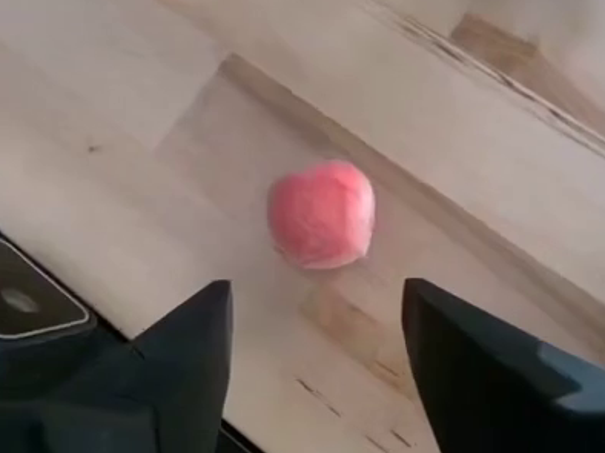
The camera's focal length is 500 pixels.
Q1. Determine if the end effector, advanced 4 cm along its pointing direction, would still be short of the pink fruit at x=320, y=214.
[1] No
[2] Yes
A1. 1

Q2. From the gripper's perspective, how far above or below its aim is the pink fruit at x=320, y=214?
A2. up: 1.0 cm

